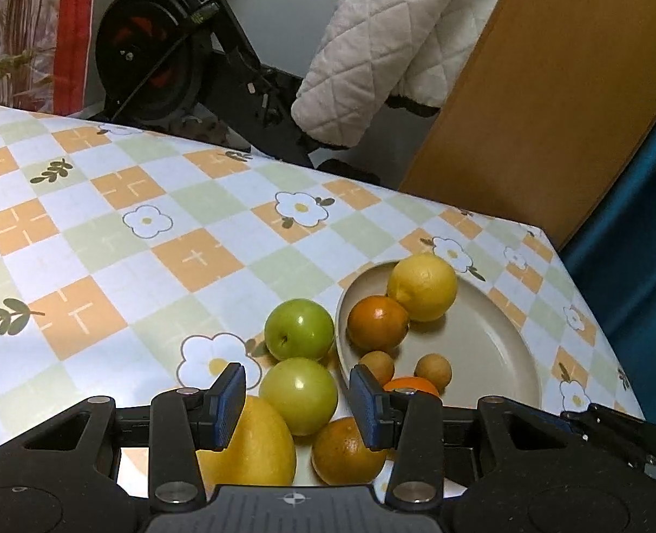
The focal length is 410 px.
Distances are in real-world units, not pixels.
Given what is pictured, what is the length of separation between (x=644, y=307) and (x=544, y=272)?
0.231 metres

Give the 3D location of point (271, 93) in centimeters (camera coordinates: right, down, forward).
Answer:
(-11.6, -37.2, 81.2)

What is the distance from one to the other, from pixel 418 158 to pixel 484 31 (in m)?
0.250

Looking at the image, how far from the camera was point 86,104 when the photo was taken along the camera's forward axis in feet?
3.779

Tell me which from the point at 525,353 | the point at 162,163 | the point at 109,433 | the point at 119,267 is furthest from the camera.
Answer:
the point at 162,163

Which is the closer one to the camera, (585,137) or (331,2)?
(585,137)

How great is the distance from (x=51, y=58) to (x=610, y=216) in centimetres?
121.9

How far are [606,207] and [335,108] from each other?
1.765ft

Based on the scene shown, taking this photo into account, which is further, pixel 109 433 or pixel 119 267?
pixel 119 267

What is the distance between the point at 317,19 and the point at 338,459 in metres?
1.274

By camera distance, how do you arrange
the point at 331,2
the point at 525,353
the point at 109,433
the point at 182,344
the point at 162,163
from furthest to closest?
the point at 331,2 → the point at 162,163 → the point at 525,353 → the point at 182,344 → the point at 109,433

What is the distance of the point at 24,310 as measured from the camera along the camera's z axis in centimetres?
22.1

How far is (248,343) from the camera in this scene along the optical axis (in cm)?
27.9

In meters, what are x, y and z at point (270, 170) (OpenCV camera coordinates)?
(-0.064, -0.109, 0.446)

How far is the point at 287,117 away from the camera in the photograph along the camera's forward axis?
101.4 centimetres

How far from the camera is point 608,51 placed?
43.8 centimetres

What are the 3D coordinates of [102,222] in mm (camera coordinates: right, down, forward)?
(-188, -38, 303)

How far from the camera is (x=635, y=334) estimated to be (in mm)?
527

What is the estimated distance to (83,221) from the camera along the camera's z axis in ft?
0.970

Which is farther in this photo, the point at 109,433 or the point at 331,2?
the point at 331,2

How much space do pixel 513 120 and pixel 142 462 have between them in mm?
646

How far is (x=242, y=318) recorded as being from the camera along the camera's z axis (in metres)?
0.292

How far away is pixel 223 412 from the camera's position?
0.347 feet
